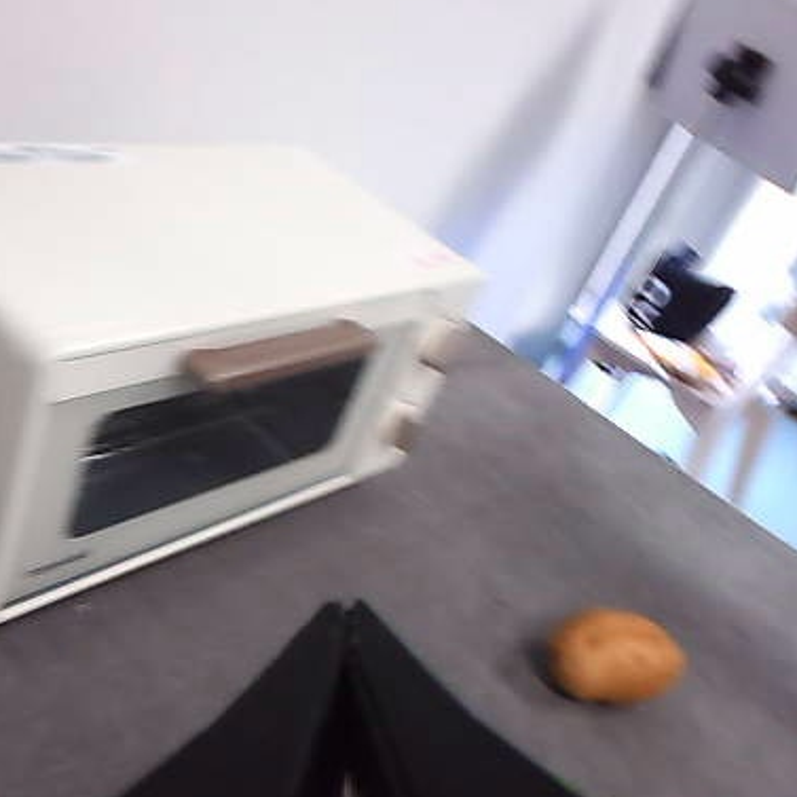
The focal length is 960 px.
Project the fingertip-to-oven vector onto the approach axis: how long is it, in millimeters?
340

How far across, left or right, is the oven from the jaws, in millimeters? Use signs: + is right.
-98

